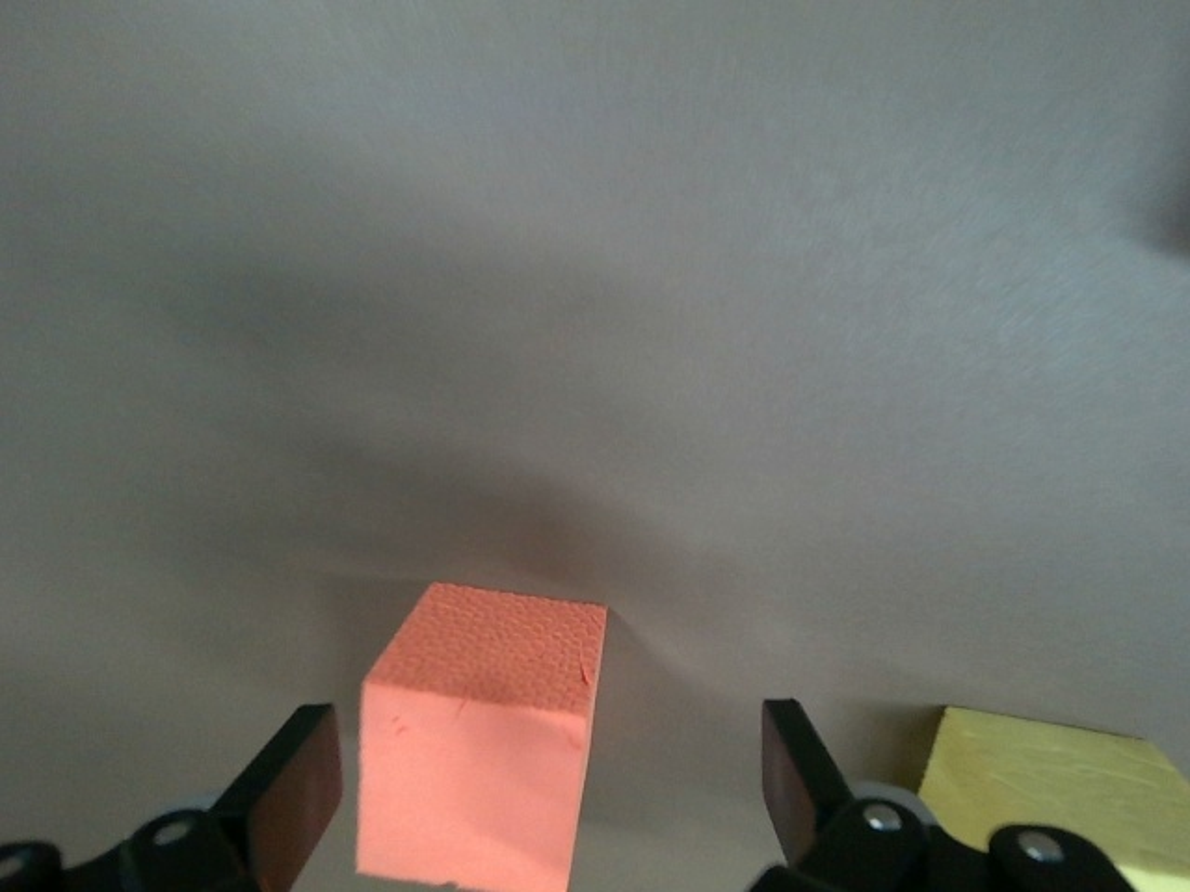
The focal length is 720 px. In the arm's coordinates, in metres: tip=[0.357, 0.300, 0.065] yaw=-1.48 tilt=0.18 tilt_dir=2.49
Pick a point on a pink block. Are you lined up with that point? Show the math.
Pink block: pixel (476, 710)
Where the gripper would land: (591, 578)
Gap right in the picture ≈ -0.022 m
Gap up in the picture ≈ -0.011 m
Picture right, in the arm's axes = (cos(yaw), sin(yaw)) = (cos(-1.48), sin(-1.48)) = (0.091, -0.996)
Picture up, in the arm's axes = (-sin(yaw), cos(yaw)) = (0.996, 0.091)
Move = gap right × picture right + gap up × picture up = -0.022 × (0.091, -0.996) + (-0.011) × (0.996, 0.091) = (-0.013, 0.021) m
New position = tip + move = (0.357, 0.300) + (-0.013, 0.021) = (0.344, 0.321) m
Distance to move = √((-0.013)² + 0.021²) = 0.025 m
Lined up (within 0.02 m)? 0.025 ≥ 0.02, so no
